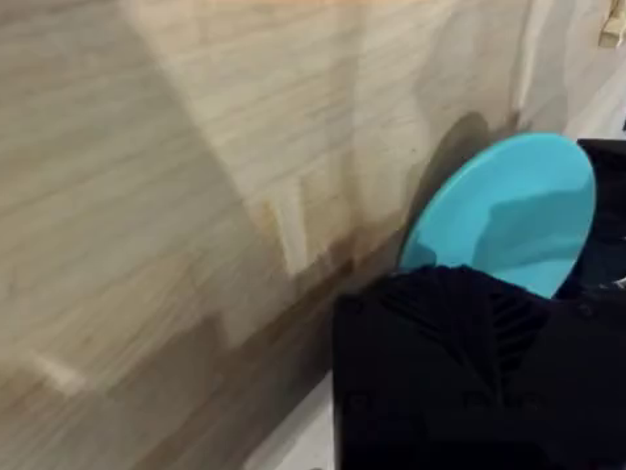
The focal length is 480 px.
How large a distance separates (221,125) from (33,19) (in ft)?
0.124

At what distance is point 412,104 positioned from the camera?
163 mm

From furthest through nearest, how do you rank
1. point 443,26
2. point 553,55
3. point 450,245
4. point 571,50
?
point 571,50, point 553,55, point 450,245, point 443,26

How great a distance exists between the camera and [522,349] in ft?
0.470

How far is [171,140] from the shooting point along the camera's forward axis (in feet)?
0.291

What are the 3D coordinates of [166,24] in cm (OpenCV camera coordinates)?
(-2.4, -3.5, 8.1)

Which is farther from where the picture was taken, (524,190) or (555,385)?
(524,190)

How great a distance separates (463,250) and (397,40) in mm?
93

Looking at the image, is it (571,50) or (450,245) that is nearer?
(450,245)

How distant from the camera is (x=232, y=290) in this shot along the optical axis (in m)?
0.115

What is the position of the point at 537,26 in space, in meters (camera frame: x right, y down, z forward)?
(0.119, -0.110, 0.253)

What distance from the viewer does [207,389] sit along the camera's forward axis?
0.119m

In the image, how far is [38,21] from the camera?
6.6 centimetres

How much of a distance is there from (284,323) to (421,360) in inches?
1.60

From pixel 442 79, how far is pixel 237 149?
0.105 meters

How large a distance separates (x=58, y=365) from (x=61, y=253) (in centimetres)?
2.1

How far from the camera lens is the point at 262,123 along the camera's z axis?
107 mm

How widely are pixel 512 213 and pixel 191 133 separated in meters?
0.154

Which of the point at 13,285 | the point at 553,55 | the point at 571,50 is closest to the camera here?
the point at 13,285

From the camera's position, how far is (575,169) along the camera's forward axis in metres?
0.198

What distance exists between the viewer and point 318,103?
0.121 m

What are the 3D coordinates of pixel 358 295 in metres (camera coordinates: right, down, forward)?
(0.015, 0.019, 0.152)
